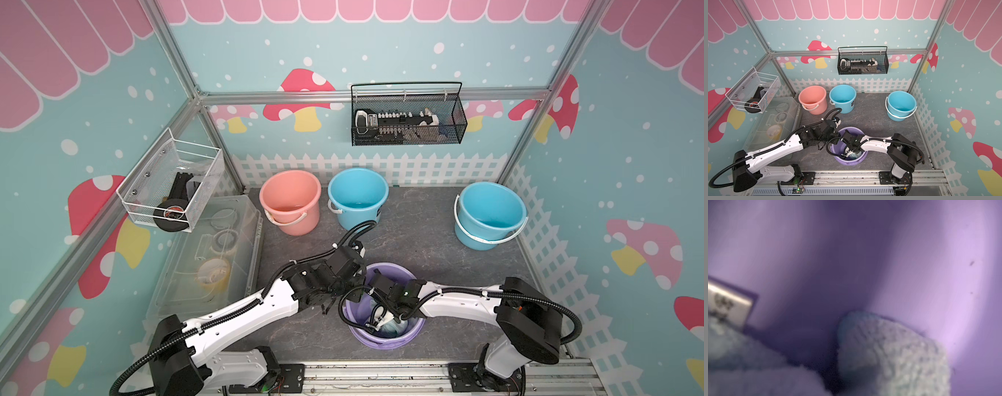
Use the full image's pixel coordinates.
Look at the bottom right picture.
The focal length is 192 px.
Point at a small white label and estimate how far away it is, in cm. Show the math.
Pixel: (722, 304)
Edges: (714, 316), (727, 288)
Apparent span = sqrt((727 - 714)^2 + (316 - 288)^2) = 31 px
True span ≈ 1.0 cm
Distance = focal length * true span / apparent span = 192 * 1.0 / 31 = 6.2 cm
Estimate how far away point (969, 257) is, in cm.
8.1
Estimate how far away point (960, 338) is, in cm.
10.0
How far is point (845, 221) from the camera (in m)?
0.07
